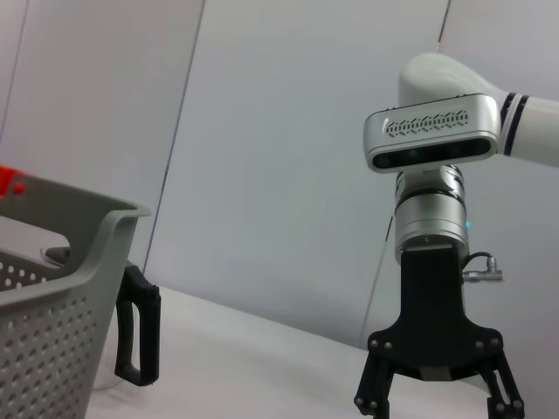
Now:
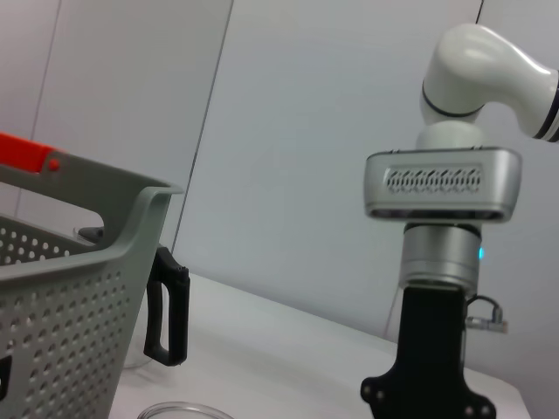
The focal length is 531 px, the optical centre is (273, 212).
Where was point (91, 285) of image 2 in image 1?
[55, 312]
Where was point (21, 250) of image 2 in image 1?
out of view
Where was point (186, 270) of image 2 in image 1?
[156, 288]
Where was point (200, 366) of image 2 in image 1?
[173, 383]
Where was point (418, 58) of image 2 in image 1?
[384, 71]
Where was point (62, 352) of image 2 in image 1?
[27, 381]
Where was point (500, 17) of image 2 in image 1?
[462, 30]
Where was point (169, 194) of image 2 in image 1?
[135, 217]
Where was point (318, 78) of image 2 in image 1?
[287, 90]
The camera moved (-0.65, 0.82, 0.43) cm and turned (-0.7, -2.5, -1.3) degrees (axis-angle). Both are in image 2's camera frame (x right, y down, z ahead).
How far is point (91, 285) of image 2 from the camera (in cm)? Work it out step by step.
Match in image 1: (55, 312)
Lens distortion: small
Corrected for the turn = (55, 312) rotated by (0.7, 2.5, 1.3) degrees = (80, 299)
Disparity in y = 299 - 285 = 14 px
Pixels from centre = 299 - 212 = 87 px
Depth = (focal length · move down - pixels from centre · move ahead) / disparity = (531 · 0.82 - 87 · 0.43) / 14 = (435.42 - 37.41) / 14 = 398.01 / 14 = 28.4 cm
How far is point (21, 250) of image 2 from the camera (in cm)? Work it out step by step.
Match in image 1: out of view, so can't triangulate
Depth by eye ≈ 42.2 cm
